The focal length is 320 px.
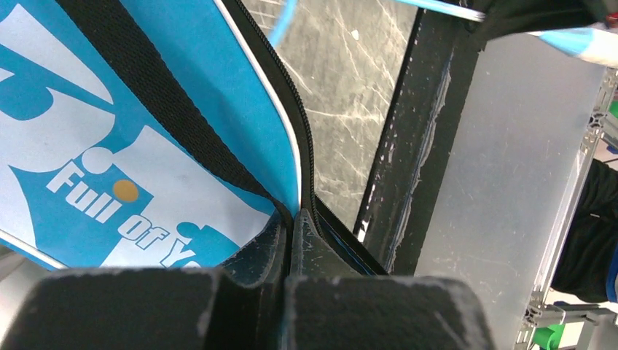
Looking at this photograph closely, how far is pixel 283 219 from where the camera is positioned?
126mm

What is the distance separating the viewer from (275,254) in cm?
9.0

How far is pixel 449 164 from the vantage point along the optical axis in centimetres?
43.8

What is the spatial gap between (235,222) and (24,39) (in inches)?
4.91

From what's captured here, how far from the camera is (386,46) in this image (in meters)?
0.35

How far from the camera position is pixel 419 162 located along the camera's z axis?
1.342 ft

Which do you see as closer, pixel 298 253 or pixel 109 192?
pixel 298 253

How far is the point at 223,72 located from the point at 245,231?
7.7 cm

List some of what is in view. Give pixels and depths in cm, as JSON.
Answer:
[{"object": "floppy bag", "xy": [146, 138], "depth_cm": 14.8}]

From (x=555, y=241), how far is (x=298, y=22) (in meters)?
0.70

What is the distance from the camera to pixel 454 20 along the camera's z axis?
15.51 inches

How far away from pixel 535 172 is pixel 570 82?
0.571 feet

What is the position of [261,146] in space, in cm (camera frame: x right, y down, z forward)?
(-2.0, -1.3, 13.4)

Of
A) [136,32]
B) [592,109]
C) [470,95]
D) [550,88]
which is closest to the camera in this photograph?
[136,32]

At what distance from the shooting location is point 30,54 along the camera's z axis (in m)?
0.14

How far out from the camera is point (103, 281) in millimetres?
34

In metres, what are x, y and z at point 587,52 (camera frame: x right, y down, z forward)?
(0.240, -0.107, 0.269)

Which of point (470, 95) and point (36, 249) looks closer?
point (36, 249)
